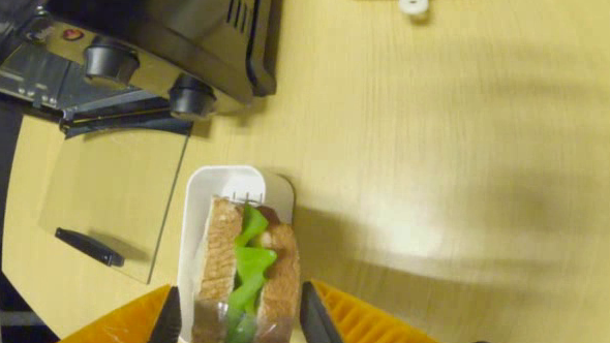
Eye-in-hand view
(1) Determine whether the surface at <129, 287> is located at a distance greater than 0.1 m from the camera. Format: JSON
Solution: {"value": true}
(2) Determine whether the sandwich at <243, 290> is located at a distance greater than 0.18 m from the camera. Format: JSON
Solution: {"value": false}
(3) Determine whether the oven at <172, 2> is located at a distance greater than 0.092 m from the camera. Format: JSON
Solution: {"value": true}
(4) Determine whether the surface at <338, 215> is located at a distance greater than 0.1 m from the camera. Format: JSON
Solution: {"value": true}
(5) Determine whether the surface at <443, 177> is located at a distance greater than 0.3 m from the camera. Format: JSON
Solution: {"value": false}
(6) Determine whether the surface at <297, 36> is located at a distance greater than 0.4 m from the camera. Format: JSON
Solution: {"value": false}
